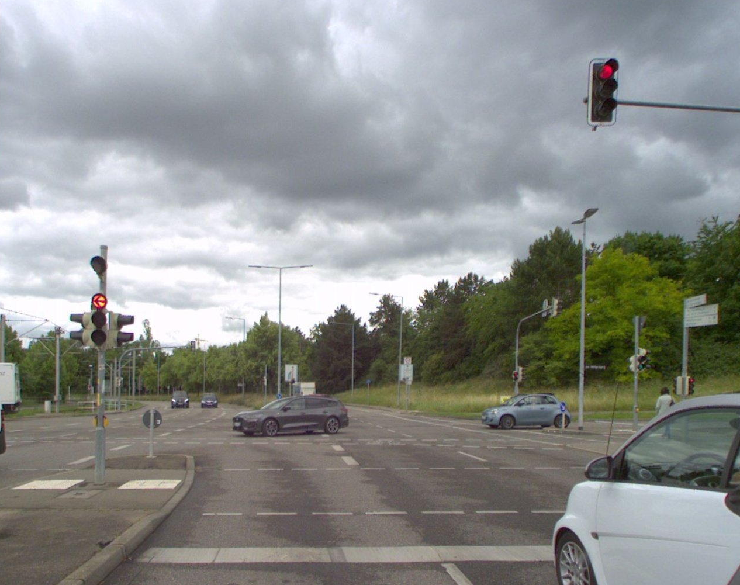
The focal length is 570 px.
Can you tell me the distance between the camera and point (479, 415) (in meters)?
35.8

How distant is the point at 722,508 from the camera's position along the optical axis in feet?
8.82

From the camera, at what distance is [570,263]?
57015mm

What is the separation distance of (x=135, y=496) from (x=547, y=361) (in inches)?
1901

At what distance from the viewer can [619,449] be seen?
11.9 feet

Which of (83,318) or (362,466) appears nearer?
(83,318)

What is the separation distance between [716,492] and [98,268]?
8.43 metres

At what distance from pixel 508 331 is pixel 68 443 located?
159 feet

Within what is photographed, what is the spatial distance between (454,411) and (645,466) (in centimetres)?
3959

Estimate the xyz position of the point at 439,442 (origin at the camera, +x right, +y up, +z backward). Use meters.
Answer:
(2.07, -4.57, -17.46)

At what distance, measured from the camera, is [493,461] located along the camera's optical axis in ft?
40.4

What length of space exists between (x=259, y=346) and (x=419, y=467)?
177 ft

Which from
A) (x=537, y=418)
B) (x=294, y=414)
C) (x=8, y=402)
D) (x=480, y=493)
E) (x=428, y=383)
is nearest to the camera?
(x=480, y=493)

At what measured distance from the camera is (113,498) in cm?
727

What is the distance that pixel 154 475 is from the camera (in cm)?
942

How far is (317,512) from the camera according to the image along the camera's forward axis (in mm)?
6783

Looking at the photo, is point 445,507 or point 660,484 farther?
point 445,507

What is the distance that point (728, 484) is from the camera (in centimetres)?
270

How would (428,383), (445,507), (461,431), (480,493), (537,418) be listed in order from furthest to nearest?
(428,383) → (537,418) → (461,431) → (480,493) → (445,507)

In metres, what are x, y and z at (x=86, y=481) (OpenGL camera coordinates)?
(-4.75, -3.08, -8.56)

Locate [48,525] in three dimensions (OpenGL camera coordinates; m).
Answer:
(-3.33, -2.35, -5.17)

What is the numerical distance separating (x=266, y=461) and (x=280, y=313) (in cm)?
3243

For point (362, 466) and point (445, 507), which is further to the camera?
point (362, 466)
